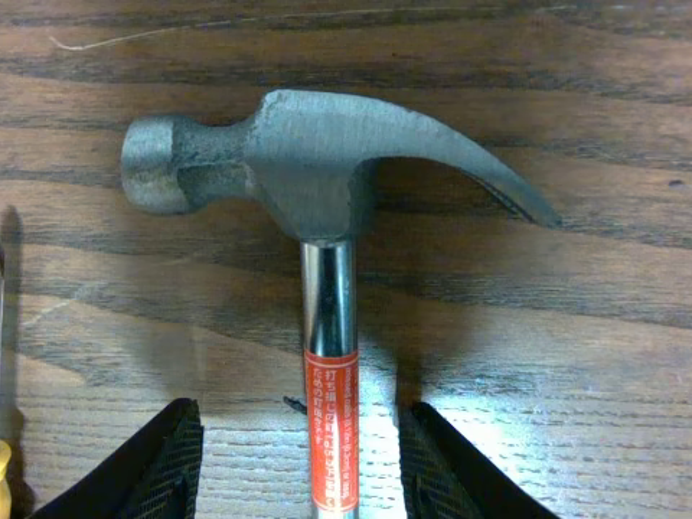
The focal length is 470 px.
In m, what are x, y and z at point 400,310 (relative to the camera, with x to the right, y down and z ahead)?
(0.010, 0.010, 0.092)

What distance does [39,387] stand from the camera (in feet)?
0.325

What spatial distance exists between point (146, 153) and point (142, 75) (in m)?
0.021

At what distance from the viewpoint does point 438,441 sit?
7.6 centimetres

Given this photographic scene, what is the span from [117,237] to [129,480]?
0.047 metres

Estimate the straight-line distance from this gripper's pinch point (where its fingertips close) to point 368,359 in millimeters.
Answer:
20

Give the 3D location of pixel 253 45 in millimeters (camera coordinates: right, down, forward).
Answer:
(-16, -36, 78)

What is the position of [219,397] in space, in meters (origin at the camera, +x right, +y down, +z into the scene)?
(-0.027, 0.030, 0.099)

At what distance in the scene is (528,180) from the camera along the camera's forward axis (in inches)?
3.34

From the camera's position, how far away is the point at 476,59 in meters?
0.079

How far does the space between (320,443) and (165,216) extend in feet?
0.170

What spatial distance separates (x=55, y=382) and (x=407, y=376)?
0.254 feet

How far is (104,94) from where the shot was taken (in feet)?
0.263

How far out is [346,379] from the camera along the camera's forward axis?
0.083m

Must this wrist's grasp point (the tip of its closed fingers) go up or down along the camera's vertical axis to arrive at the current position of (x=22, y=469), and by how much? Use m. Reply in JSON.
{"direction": "down", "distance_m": 0.017}

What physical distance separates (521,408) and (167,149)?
0.084 m

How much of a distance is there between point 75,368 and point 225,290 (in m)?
0.040

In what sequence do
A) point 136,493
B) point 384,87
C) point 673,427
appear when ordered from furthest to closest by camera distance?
point 673,427
point 384,87
point 136,493

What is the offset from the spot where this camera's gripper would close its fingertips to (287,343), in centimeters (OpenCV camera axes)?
(-0.2, -1.7, 0.0)

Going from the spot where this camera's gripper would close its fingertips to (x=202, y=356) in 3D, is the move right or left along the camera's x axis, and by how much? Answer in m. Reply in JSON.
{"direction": "left", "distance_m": 0.020}

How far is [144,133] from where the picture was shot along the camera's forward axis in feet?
0.222

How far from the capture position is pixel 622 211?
8.7 cm

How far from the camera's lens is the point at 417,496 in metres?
0.084

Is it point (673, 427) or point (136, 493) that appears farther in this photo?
point (673, 427)

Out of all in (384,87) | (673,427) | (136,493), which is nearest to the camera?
(136,493)

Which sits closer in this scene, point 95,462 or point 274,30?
point 274,30

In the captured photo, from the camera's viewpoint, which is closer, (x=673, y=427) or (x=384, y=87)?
(x=384, y=87)
